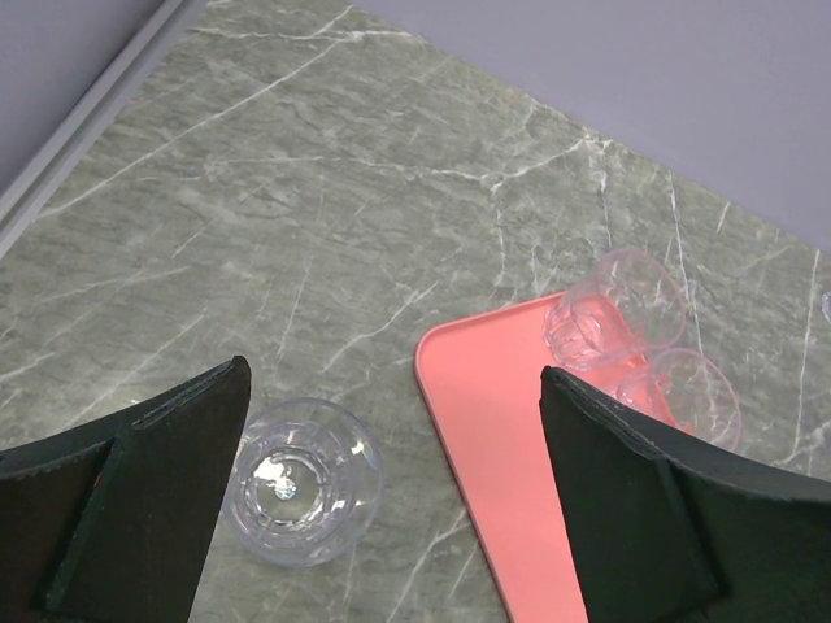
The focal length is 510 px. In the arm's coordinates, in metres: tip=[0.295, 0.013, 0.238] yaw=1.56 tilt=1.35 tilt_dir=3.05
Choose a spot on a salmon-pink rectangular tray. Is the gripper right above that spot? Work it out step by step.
Salmon-pink rectangular tray: at (481, 364)
Spot straight below the gripper: (289, 478)
Error right in the picture ~ 0.144 m
Error up in the picture ~ 0.100 m
Picture right, in the arm's axes = (cos(yaw), sin(yaw)) = (cos(1.56), sin(1.56)) = (0.011, 1.000)
Picture up, in the arm's axes = (-sin(yaw), cos(yaw)) = (-1.000, 0.011)
Move = error right * picture right + error up * picture up = 0.144 * (0.011, 1.000) + 0.100 * (-1.000, 0.011) = (-0.098, 0.145) m
New position = tip + move = (0.295, 0.013) + (-0.098, 0.145) = (0.197, 0.158) m
Distance to move = sqrt((-0.098)**2 + 0.145**2) = 0.175 m
Lined up (within 0.02 m)? 0.175 >= 0.02, so no
